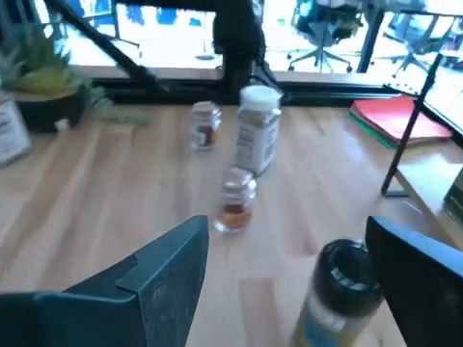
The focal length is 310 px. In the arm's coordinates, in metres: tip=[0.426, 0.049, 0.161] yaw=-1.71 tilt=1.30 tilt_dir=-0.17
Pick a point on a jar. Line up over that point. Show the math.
Jar: at (340, 290)
Going straight down, the gripper lands: below the image
Error right in the image: about 0.041 m
Error up in the image: about 0.025 m
Image right, in the arm's axes = (cos(yaw), sin(yaw)) = (cos(-1.71), sin(-1.71)) = (-0.139, -0.990)
Image up, in the arm's axes = (-sin(yaw), cos(yaw)) = (0.990, -0.139)
Move = error right * image right + error up * image up = 0.041 * (-0.139, -0.990) + 0.025 * (0.990, -0.139) = (0.019, -0.044) m
Goal = tip + move = (0.426, 0.049) + (0.019, -0.044) = (0.445, 0.005) m
Length of the move = sqrt(0.019^2 + (-0.044)^2) = 0.048 m
Lined up to begin with (within 0.02 m)? 0.048 >= 0.02, so no
